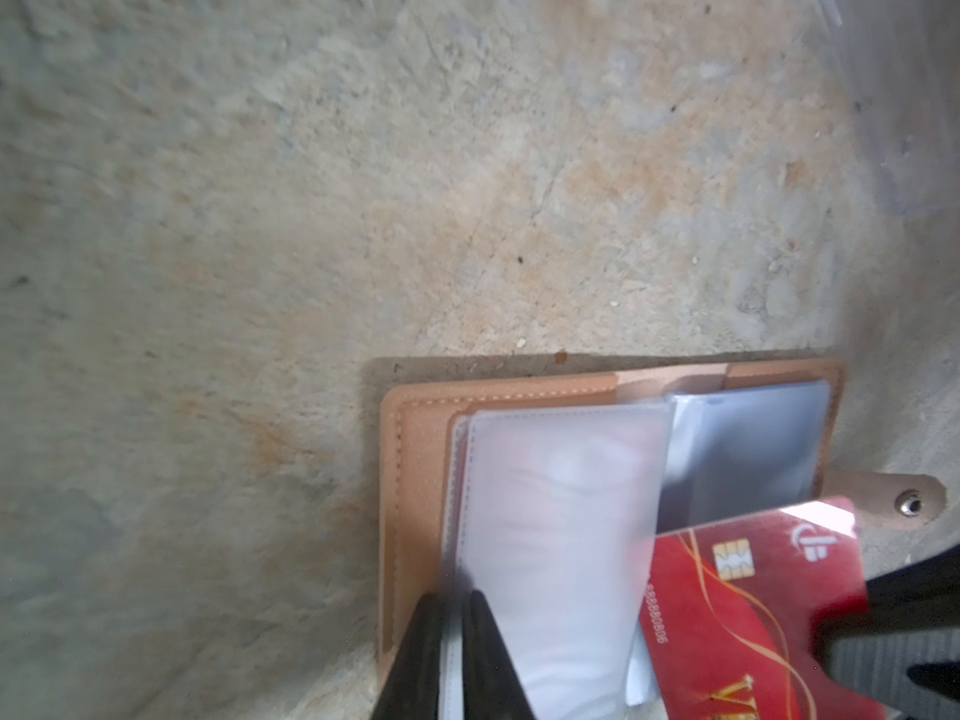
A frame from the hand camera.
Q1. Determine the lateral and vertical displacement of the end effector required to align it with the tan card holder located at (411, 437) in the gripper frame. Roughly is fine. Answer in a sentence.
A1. The in-plane displacement from the gripper axis to the tan card holder located at (411, 437) amounts to 7 mm left and 40 mm up.

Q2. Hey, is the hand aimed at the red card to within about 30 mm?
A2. no

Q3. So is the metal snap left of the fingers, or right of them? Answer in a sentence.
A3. With the gripper as reference, the metal snap sits to the right.

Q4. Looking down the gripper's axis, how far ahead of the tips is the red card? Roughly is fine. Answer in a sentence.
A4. Only counting the approach direction, the red card is forward of the fingertip plane by 10 mm.

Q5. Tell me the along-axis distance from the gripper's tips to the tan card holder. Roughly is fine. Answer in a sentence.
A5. The axial distance from the jaws to the tan card holder is 10 mm.

